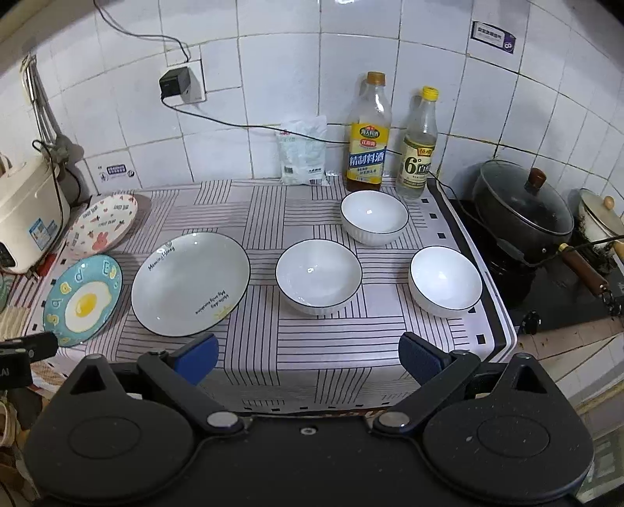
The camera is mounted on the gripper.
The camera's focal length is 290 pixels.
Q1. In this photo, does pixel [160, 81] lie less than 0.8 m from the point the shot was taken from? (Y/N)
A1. Y

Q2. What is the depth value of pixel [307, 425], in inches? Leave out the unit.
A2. 2.2

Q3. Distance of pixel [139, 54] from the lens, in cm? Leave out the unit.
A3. 38.8

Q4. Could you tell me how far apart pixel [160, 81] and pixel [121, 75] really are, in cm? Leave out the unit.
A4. 15.2

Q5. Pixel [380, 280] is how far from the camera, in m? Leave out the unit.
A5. 0.464

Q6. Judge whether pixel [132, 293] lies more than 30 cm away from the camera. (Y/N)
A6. Y

